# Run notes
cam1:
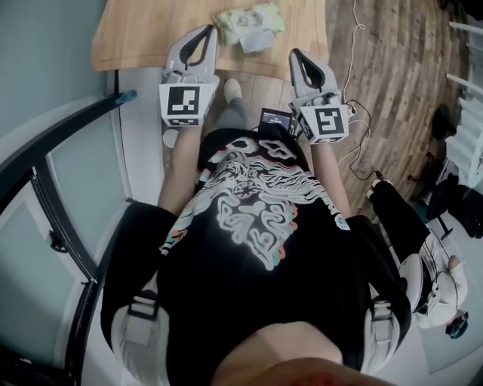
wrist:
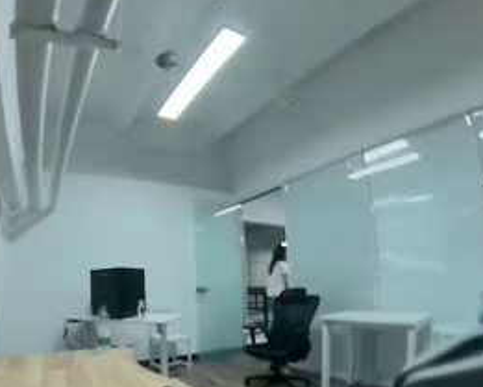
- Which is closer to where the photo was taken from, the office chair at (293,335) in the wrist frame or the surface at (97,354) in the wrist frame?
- The surface at (97,354) in the wrist frame.
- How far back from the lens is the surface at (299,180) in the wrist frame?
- 3.92 metres.
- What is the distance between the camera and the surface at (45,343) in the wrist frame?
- 2.23 metres.
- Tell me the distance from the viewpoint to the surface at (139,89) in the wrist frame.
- 3.32 metres.
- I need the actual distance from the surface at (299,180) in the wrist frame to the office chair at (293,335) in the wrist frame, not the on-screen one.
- 2.03 metres.
